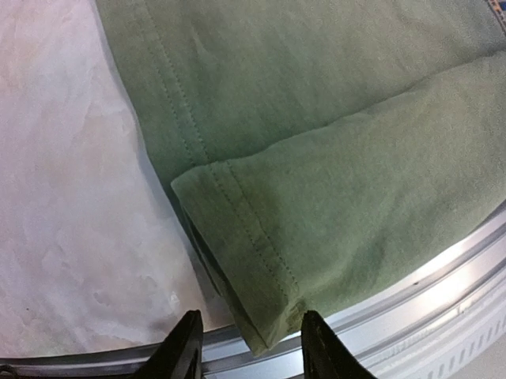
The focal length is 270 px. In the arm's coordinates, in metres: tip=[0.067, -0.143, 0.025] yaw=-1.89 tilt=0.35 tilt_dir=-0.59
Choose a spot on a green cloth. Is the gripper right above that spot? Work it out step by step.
Green cloth: at (319, 220)
Spot straight below the gripper: (250, 315)
Error right in the image: about 0.026 m
Error up in the image: about 0.038 m
Image right, in the arm's axes = (cos(yaw), sin(yaw)) = (cos(-1.89), sin(-1.89)) = (-0.314, -0.949)
Image up, in the arm's axes = (-sin(yaw), cos(yaw)) = (0.949, -0.314)
Move = error right * image right + error up * image up = 0.026 * (-0.314, -0.949) + 0.038 * (0.949, -0.314) = (0.028, -0.037) m
Target = tip + move = (0.067, -0.143) + (0.028, -0.037) = (0.095, -0.180) m
Length of the move = sqrt(0.028^2 + (-0.037)^2) = 0.046 m
Lined up (within 0.02 m)? 0.046 >= 0.02, so no
